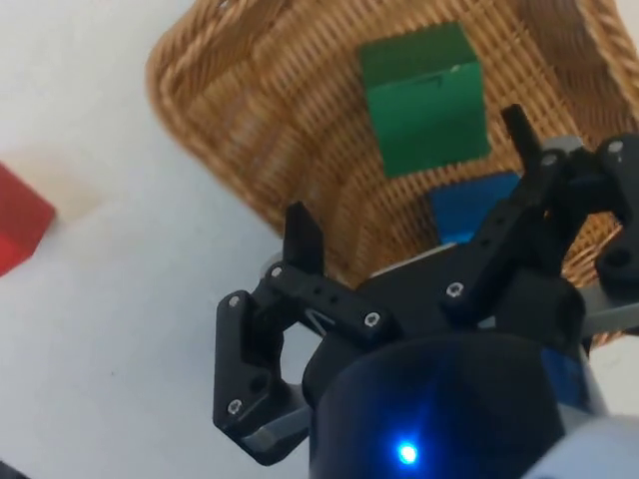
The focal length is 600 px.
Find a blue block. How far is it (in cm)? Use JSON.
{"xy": [462, 205], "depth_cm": 33.9}
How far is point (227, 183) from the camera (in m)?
0.307
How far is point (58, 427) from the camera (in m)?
0.535
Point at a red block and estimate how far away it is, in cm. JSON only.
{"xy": [27, 214], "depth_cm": 36.3}
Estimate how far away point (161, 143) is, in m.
0.358
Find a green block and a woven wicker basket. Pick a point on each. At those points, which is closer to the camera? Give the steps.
Green block: pixel (422, 75), depth ≈ 27.0 cm
Woven wicker basket: pixel (256, 89), depth ≈ 33.4 cm
Compare the depths: 27.0 < 33.4
Closer to the camera: green block
